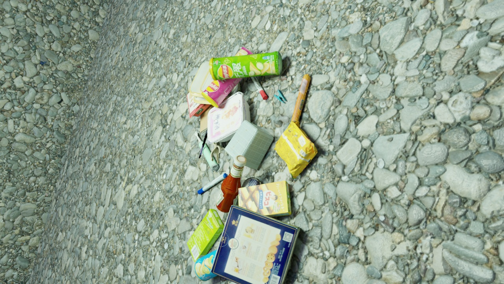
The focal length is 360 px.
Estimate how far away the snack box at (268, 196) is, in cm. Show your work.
Edge pixels: (238, 204), (290, 196)
Actual size parallel to the image plane ≈ 14.1 cm
Apparent size = √((290 - 238)² + (204 - 196)²) = 53 px
Depth = focal length · actual size / apparent size = 360 · 14.1 / 53 = 95.8 cm
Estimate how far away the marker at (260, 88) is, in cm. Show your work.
Edge pixels: (252, 76), (266, 99)
Actual size parallel to the image plane ≈ 8.7 cm
Apparent size = √((266 - 252)² + (99 - 76)²) = 27 px
Depth = focal length · actual size / apparent size = 360 · 8.7 / 27 = 116.0 cm
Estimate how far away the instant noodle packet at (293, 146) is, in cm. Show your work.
Edge pixels: (280, 136), (308, 163)
Actual size parallel to the image plane ≈ 10.5 cm
Apparent size = √((308 - 280)² + (163 - 136)²) = 39 px
Depth = focal length · actual size / apparent size = 360 · 10.5 / 39 = 96.9 cm
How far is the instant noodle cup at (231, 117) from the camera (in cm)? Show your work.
Edge pixels: (207, 133), (249, 106)
Actual size parallel to the image plane ≈ 16.6 cm
Apparent size = √((249 - 207)² + (133 - 106)²) = 50 px
Depth = focal length · actual size / apparent size = 360 · 16.6 / 50 = 119.5 cm
